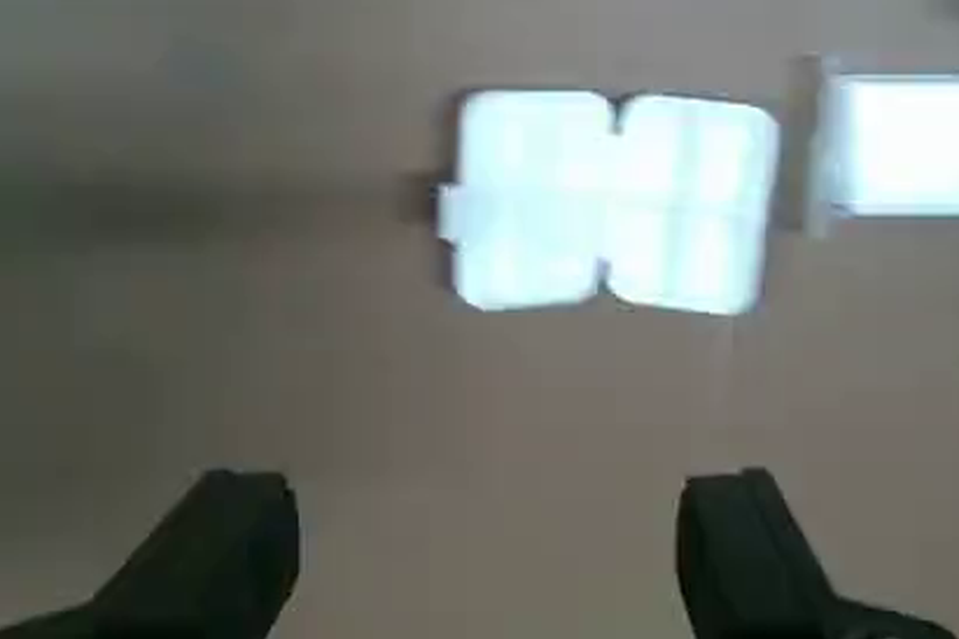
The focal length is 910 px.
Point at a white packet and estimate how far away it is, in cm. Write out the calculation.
Position in the image: (612, 204)
Edge pixels: (432, 196), (770, 206)
Apparent size = sqrt((770 - 432)**2 + (206 - 196)**2) = 338 px
True size ~ 17.0 cm
Distance = focal length * true size / apparent size = 910 * 17.0 / 338 = 45.8 cm
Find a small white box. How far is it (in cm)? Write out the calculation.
Position in the image: (932, 145)
Edge pixels: (932, 75), (932, 215)
Apparent size = 215 - 75 = 140 px
True size ~ 7.1 cm
Distance = focal length * true size / apparent size = 910 * 7.1 / 140 = 46.1 cm
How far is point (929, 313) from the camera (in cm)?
51.0
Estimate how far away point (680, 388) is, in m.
0.510
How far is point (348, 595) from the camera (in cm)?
53.4
